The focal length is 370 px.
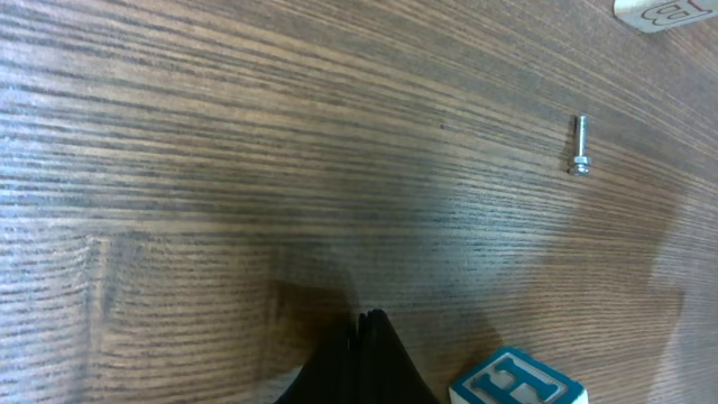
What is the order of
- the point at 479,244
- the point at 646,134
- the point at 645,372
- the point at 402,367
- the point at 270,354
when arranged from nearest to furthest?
the point at 402,367 → the point at 270,354 → the point at 479,244 → the point at 646,134 → the point at 645,372

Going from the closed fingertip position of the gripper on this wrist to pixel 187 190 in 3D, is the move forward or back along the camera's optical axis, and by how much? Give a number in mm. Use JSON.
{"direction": "back", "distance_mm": 18}

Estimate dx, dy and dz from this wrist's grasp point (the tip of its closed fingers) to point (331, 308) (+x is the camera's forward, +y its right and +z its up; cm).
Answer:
(0.2, -0.7, 0.6)

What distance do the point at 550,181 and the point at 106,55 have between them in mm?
139

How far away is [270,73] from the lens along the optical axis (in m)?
0.084

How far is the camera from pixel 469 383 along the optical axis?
120 mm

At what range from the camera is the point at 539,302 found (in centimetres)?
14.1

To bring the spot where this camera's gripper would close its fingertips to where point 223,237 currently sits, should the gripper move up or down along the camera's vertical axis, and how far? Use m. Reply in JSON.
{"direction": "up", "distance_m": 0.026}

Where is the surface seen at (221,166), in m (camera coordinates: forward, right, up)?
(0.081, -0.031, 0.008)

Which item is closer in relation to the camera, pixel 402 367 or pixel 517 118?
pixel 402 367

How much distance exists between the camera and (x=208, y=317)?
8.2cm

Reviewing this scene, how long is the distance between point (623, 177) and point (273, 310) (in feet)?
0.531

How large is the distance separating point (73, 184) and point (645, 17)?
200 millimetres

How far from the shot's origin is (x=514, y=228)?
0.425ft

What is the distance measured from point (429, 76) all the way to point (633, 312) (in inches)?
6.48

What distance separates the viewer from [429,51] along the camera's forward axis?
0.105m

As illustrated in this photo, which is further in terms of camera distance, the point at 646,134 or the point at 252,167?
the point at 646,134

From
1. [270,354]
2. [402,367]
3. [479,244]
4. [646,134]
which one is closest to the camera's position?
[402,367]

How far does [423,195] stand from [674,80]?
6.41 inches

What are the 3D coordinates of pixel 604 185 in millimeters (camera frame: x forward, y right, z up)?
(155, 105, 7)

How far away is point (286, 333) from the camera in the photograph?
9.2cm

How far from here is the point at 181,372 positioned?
80mm

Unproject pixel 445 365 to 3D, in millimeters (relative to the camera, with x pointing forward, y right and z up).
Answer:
(120, 28, -54)

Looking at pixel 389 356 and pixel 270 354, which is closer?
pixel 389 356

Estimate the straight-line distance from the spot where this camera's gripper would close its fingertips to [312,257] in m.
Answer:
0.023

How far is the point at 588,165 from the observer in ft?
0.483
